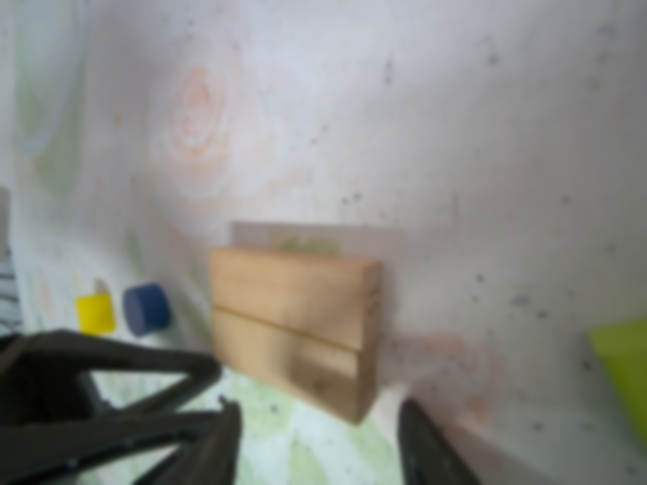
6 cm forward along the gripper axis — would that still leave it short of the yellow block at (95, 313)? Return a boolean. True
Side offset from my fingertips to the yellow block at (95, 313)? Left: 17.9 cm
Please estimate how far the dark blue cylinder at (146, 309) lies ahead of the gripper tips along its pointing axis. 7.9 cm
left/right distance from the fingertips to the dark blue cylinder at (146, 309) Left: 10.2 cm
